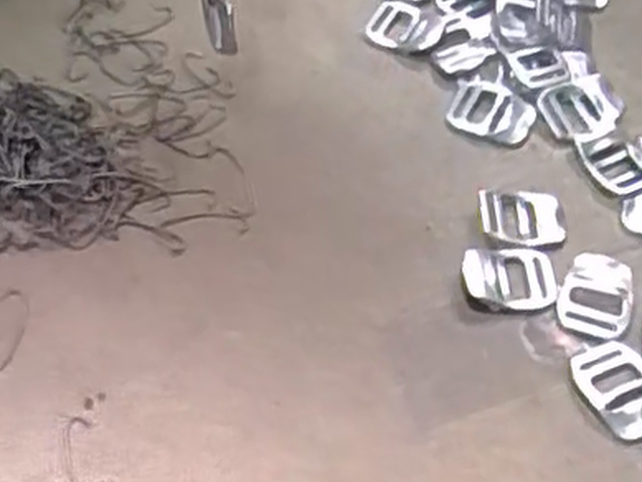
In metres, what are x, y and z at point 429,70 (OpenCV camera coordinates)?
(0.055, -0.087, 0.488)

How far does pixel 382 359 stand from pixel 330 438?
0.04 metres

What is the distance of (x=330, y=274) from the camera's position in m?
0.41

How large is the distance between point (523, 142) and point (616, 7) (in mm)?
117

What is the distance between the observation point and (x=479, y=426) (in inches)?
14.71

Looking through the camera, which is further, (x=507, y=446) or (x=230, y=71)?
(x=230, y=71)

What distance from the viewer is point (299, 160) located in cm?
44.8

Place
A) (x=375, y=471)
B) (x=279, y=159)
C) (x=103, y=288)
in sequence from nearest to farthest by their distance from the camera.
1. (x=375, y=471)
2. (x=103, y=288)
3. (x=279, y=159)

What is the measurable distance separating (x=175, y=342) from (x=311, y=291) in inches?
2.37

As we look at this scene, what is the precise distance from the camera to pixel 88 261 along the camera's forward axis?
41.3 cm

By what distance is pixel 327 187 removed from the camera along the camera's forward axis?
17.24 inches

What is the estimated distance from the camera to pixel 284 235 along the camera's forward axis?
0.42m

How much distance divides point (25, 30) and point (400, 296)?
243 mm

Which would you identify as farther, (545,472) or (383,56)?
(383,56)

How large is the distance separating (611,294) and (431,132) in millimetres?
114

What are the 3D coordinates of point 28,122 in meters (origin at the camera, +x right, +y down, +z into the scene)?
(-0.137, -0.055, 0.442)

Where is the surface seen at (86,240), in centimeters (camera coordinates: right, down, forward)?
(-10.3, 0.0, 41.6)

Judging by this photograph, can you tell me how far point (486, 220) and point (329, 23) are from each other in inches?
5.84

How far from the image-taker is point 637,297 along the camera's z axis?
0.41m

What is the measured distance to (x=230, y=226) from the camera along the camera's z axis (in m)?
0.42

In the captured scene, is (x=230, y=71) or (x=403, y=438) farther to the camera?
(x=230, y=71)

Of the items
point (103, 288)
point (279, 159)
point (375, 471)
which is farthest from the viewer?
point (279, 159)

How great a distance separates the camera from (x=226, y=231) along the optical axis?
1.383 feet
